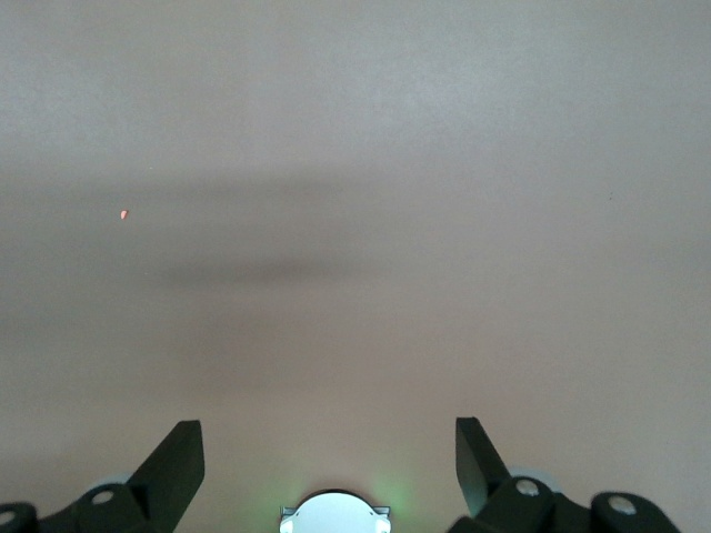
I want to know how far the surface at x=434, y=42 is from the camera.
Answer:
Around 20.0 inches
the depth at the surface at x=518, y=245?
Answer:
Around 23.0 inches
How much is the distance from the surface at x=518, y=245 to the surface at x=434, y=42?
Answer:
Around 11.0 inches
